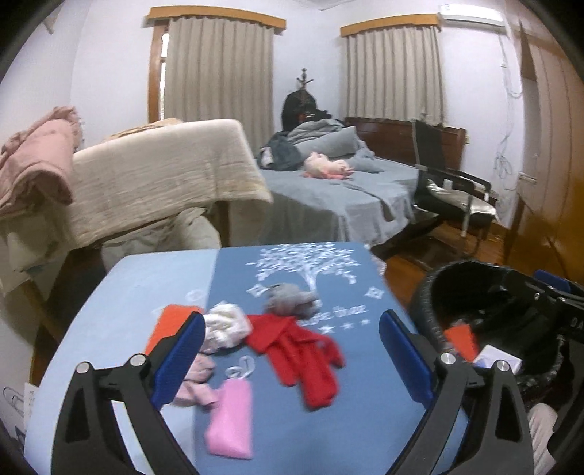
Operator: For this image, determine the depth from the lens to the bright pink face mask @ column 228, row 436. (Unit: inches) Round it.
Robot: Roughly 6 in.
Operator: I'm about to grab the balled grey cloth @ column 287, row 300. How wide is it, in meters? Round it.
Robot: Somewhere near 0.04 m.
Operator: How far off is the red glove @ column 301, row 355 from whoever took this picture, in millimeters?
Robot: Approximately 232 mm.
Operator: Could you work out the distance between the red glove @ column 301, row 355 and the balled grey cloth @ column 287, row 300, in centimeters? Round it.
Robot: About 7 cm apart.
